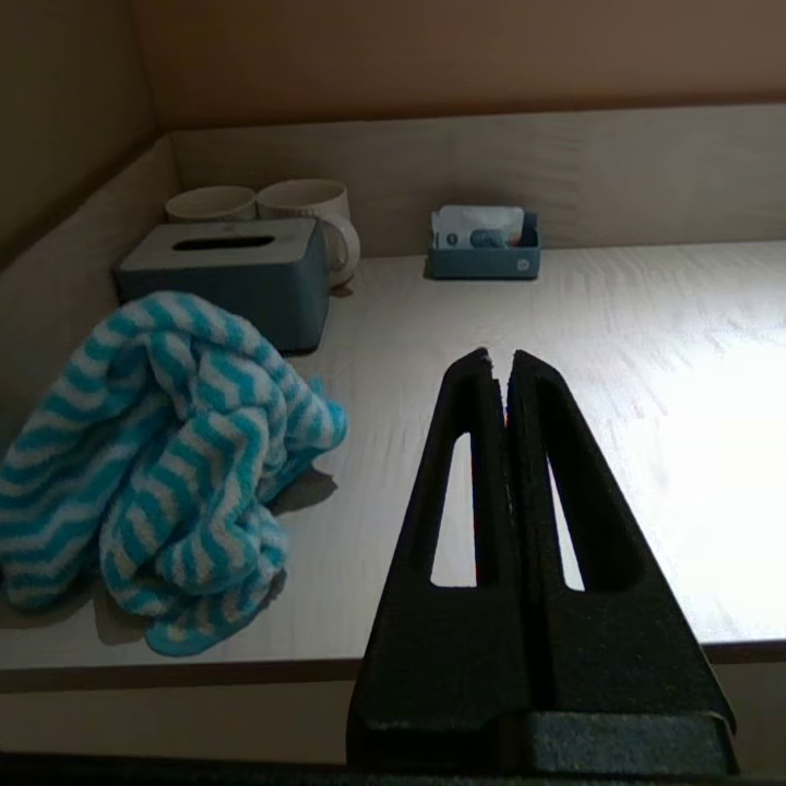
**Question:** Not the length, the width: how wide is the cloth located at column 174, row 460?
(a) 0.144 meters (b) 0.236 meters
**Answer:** a

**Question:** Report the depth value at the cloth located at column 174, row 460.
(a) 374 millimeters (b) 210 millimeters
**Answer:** a

